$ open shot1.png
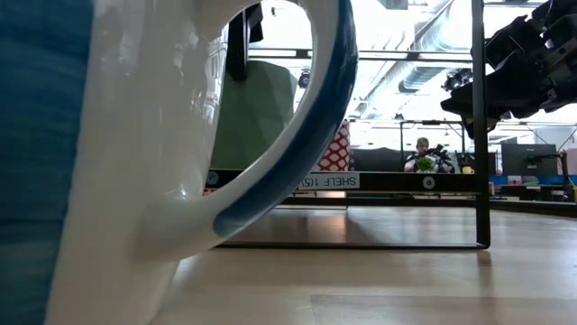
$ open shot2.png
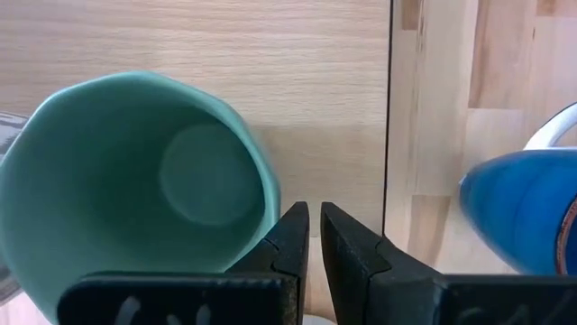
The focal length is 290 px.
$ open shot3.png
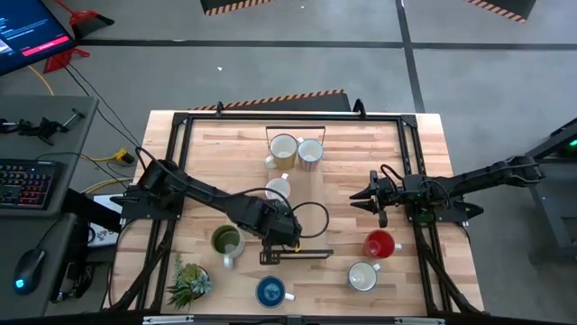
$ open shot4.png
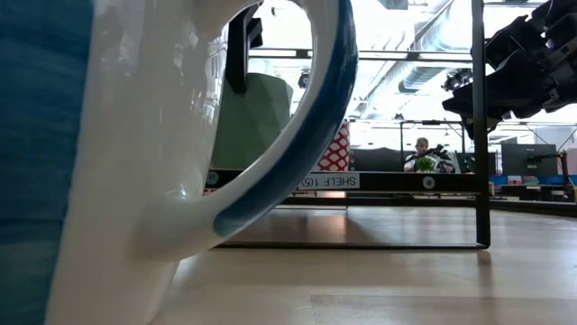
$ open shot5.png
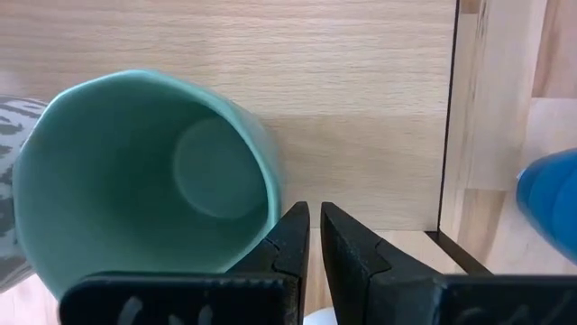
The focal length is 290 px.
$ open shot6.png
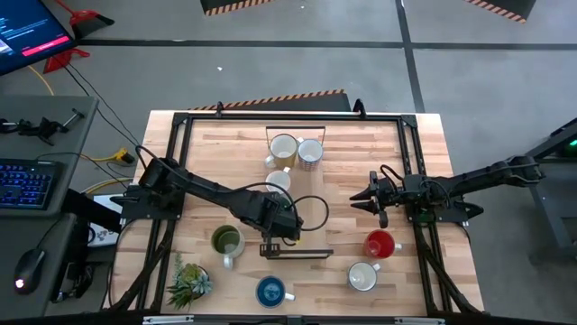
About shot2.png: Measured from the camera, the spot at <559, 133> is 19.3 centimeters away.
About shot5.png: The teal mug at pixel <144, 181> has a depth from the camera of 15.4 centimeters.
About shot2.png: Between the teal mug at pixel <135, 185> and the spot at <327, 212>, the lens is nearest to the spot at <327, 212>.
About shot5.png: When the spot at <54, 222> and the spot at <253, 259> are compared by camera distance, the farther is the spot at <54, 222>.
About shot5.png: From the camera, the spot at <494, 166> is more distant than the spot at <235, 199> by 3.3 centimeters.
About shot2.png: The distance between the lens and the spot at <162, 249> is 15.4 centimeters.
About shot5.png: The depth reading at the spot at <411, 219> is 18.2 centimeters.
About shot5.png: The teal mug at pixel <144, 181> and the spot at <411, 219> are 15.8 centimeters apart.
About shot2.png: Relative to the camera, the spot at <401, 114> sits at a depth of 22.3 centimeters.
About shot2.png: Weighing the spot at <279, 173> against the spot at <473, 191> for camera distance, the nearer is the spot at <279, 173>.
